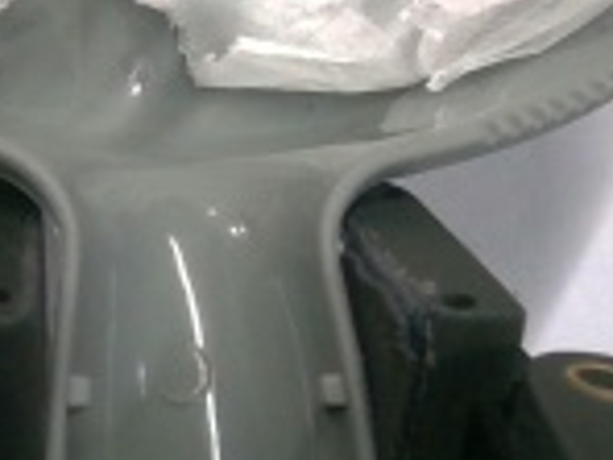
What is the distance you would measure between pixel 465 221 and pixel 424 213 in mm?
59

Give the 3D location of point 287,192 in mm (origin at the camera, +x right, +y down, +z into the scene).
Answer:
(-3, -4, 107)

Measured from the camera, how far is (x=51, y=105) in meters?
0.123

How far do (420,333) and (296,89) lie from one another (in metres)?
0.057

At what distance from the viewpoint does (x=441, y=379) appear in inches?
3.31

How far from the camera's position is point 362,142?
0.114 m

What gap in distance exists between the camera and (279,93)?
13.2 cm

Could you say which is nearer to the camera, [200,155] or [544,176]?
[200,155]

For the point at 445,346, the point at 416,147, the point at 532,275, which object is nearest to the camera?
the point at 445,346

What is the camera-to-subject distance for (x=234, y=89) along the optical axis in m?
0.131

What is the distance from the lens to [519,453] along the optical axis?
0.265 ft

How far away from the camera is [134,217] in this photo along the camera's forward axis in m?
0.102

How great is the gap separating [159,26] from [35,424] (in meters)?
0.071

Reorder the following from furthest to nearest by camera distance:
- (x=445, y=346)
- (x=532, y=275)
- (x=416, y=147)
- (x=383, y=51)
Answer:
(x=532, y=275) > (x=383, y=51) > (x=416, y=147) > (x=445, y=346)

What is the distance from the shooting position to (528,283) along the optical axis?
16.1 cm

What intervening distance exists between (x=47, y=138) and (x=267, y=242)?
0.118 feet

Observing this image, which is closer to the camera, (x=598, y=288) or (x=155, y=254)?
(x=155, y=254)

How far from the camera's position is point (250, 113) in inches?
5.09

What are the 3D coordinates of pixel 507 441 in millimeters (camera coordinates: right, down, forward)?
(17, 19, 83)

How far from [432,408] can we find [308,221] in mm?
28

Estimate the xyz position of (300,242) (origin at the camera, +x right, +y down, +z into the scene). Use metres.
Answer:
(-0.001, 0.001, 0.102)

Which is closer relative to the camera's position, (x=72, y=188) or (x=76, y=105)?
(x=72, y=188)
